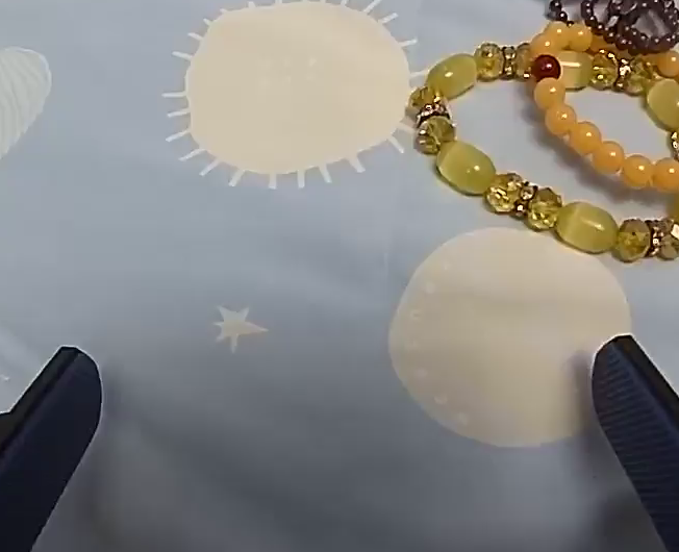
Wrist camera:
### What is the distance between the camera and the point at (x=676, y=385)?
12.1 centimetres.

### Which is nearer to the camera, would you say: the point at (x=579, y=71) or the point at (x=629, y=434)?
The point at (x=629, y=434).

### Depth ordering question: the point at (x=413, y=374) in front of the point at (x=214, y=128) relative to the camera? Write 1 for yes and 0 for no.
1

